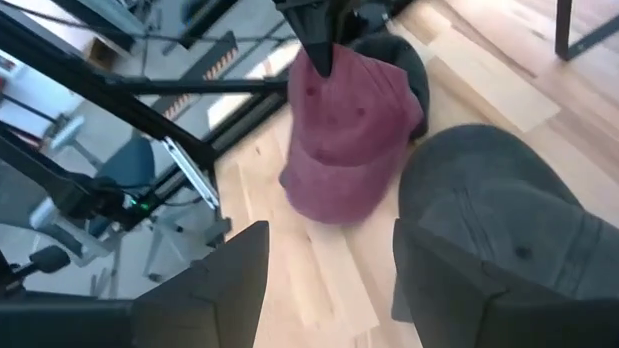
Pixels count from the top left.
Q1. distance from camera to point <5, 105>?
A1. Point <5, 105> is at a depth of 177 in.

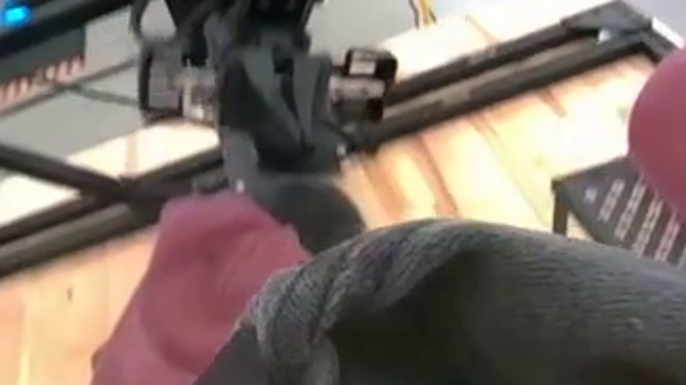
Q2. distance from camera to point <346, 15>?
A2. Point <346, 15> is at a depth of 106 in.

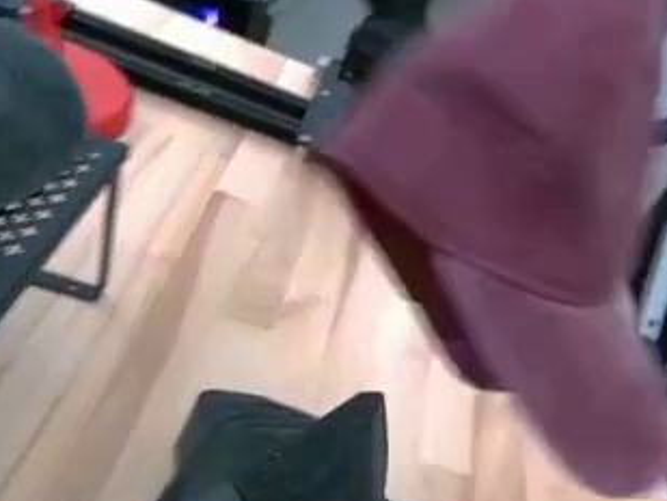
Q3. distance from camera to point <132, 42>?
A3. Point <132, 42> is at a depth of 33 in.

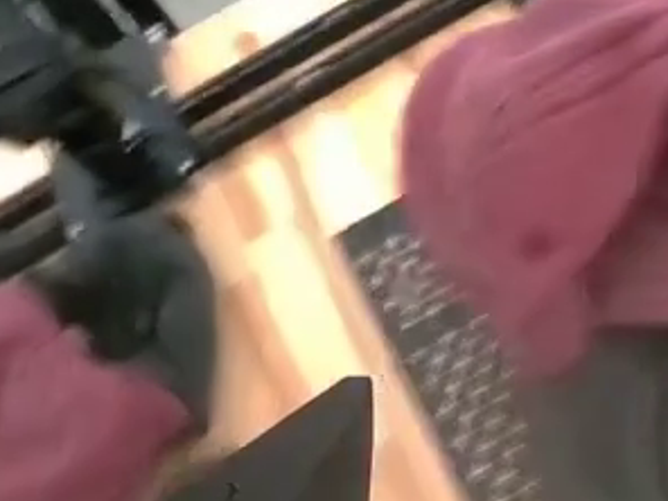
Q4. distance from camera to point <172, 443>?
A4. Point <172, 443> is at a depth of 21 in.

